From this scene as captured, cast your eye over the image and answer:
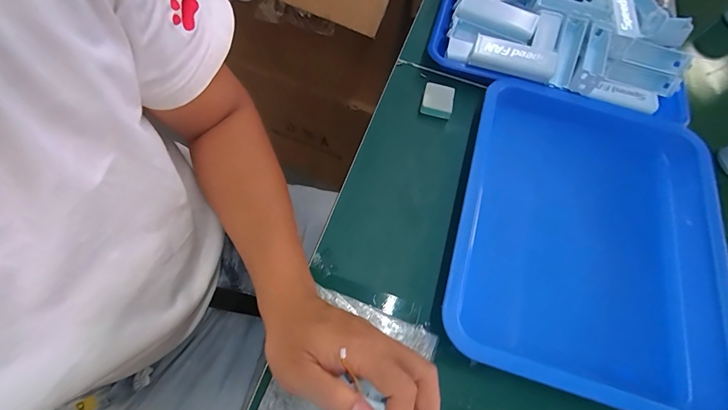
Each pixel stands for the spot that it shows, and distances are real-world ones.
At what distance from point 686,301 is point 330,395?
397 mm

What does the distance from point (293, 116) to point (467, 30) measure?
2.052 ft

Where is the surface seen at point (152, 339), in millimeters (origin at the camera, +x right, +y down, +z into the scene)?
(-197, 125, 327)

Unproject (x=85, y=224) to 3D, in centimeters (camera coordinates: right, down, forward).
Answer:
(-19.3, 1.4, 24.4)

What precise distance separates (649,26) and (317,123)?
2.373 ft

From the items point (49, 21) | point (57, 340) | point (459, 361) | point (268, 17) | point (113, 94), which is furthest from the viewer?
point (268, 17)

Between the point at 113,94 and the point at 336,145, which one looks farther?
the point at 336,145

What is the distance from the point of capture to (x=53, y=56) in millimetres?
186

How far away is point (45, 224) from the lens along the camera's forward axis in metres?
0.219

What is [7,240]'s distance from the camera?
0.203 metres

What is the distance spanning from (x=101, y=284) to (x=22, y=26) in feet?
0.625

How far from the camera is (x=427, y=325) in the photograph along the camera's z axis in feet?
1.092

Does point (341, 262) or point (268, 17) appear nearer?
point (341, 262)

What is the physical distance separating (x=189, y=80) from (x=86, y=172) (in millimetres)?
112

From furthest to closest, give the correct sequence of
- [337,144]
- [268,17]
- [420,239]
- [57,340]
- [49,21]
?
[337,144]
[268,17]
[420,239]
[57,340]
[49,21]

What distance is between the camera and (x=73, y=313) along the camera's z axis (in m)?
0.265

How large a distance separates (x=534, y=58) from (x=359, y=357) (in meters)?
0.401

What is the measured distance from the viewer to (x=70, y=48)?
0.628 feet

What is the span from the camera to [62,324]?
25.9 centimetres

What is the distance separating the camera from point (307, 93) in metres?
0.912

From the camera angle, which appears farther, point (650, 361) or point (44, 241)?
point (650, 361)

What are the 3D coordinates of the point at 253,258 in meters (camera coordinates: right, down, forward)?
(-0.096, 0.047, 0.306)

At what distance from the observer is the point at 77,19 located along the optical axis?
0.192 meters
